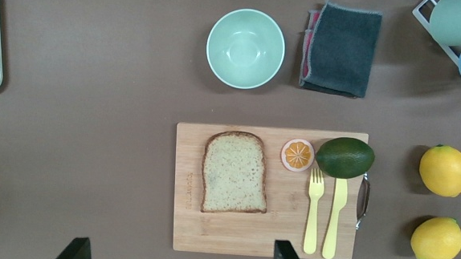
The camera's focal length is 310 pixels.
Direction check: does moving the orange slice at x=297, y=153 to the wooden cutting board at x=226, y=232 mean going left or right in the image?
left
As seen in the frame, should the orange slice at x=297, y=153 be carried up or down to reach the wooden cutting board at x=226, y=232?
down
